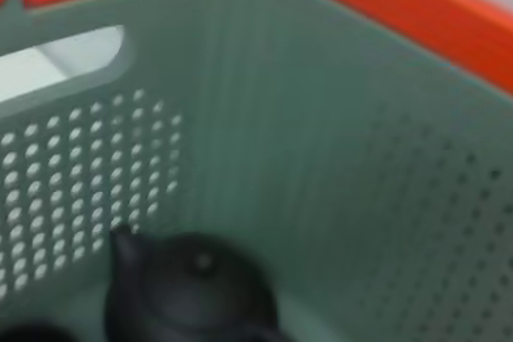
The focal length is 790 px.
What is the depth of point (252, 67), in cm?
34.9
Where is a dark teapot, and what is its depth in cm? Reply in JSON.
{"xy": [183, 291], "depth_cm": 35.7}
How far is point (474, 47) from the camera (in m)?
0.283
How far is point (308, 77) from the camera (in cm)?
33.9
